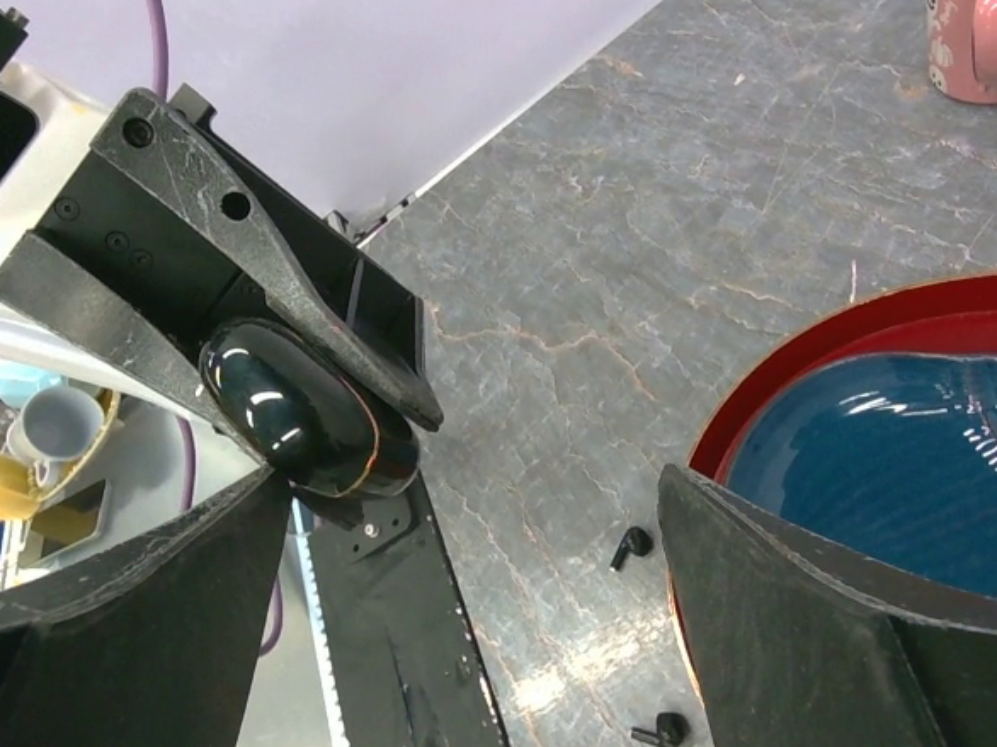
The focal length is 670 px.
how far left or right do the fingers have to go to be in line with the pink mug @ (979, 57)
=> right by 25.6 centimetres
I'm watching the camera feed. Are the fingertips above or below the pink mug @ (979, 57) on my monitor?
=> below
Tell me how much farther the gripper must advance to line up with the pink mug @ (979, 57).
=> around 26.3 centimetres
